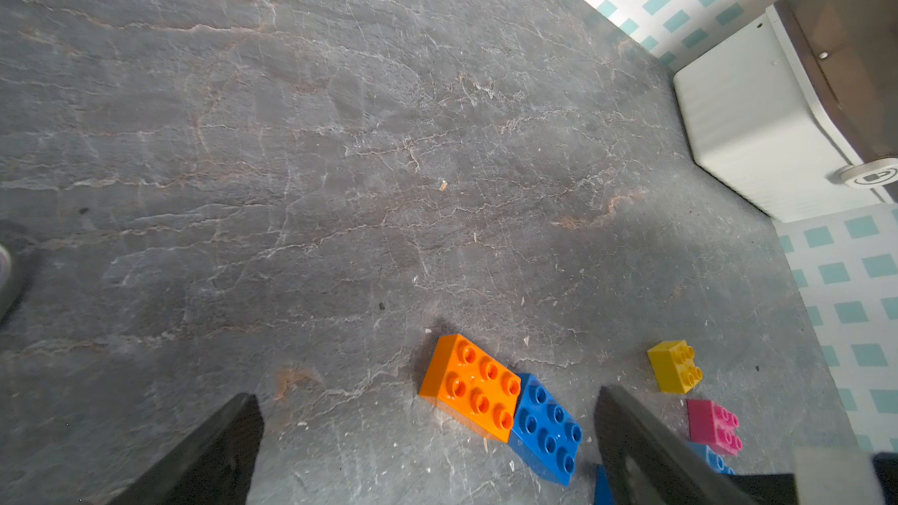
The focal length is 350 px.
Judging from the image, how far is the orange brick located at (468, 385) from the pink brick located at (713, 422), in meters?
Around 0.25 m.
The pink brick located at (713, 422) or the orange brick located at (468, 385), which one's closer?
The orange brick.
Figure out the length of the orange brick located at (468, 385). In meters, please.
Around 0.05 m.
